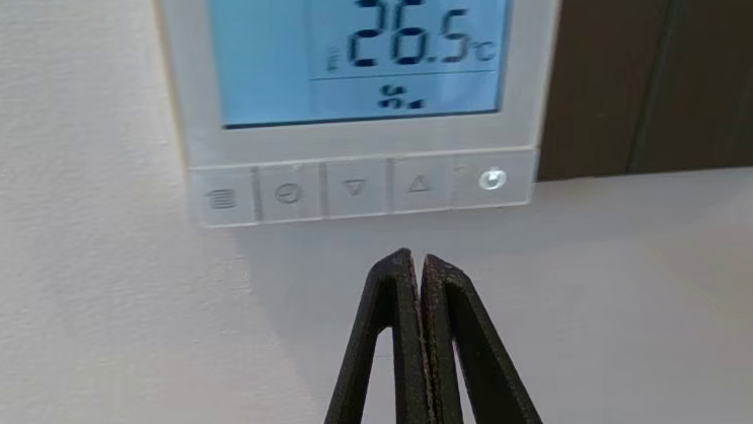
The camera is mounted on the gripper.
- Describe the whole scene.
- A white control panel with a backlit blue display and a row of buttons is mounted on a pale wall. A dark brown surface is visible at the upper right. The black fingers of a gripper reach up from the bottom of the view, close together.
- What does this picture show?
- A dark two-fingered gripper points up at a wall-mounted control panel with a lit blue screen and a row of buttons.
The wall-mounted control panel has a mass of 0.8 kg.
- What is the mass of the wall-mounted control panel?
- 0.8 kg
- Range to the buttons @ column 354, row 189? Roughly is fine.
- 15 centimeters
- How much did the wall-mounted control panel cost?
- I can't tell its price from the photo.
